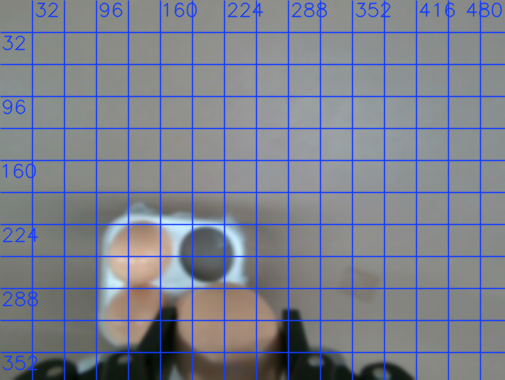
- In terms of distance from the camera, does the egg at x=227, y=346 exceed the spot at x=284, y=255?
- No
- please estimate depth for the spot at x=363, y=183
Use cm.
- 29.3 cm
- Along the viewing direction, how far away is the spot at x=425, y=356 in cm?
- 30.2 cm
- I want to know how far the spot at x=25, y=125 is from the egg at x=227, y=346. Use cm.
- 25.7 cm
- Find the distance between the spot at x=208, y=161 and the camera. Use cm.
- 29.3 cm
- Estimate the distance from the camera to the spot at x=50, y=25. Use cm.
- 28.8 cm
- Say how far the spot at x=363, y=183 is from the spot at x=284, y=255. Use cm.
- 8.6 cm
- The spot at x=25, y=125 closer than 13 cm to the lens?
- No
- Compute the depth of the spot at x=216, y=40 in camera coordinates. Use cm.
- 28.7 cm
